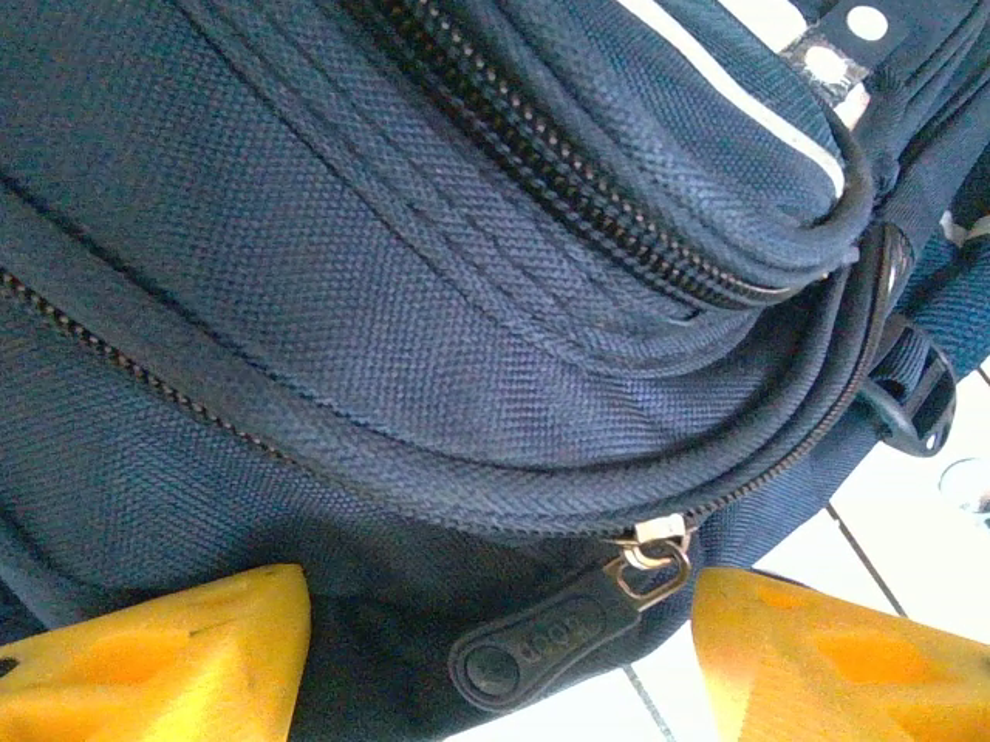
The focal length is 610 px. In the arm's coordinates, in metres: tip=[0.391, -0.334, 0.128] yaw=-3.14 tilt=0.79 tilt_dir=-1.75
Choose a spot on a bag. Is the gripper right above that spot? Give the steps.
Bag: at (562, 354)
Spot straight below the gripper: (499, 597)
Offset right in the image ≈ 0.002 m
Offset up in the image ≈ 0.029 m
Image right, in the arm's axes = (cos(yaw), sin(yaw)) = (cos(-3.14), sin(-3.14)) = (-1.000, -0.002)
Image up, in the arm's axes = (-sin(yaw), cos(yaw)) = (0.002, -1.000)
Move = offset right × image right + offset up × image up = 0.002 × (-1.000, -0.002) + 0.029 × (0.002, -1.000) = (-0.002, -0.029) m
Target = tip + move = (0.391, -0.334) + (-0.002, -0.029) = (0.389, -0.363) m
Length of the move = √((-0.002)² + (-0.029)²) = 0.029 m
Lined up (within 0.02 m)? 0.029 ≥ 0.02, so no
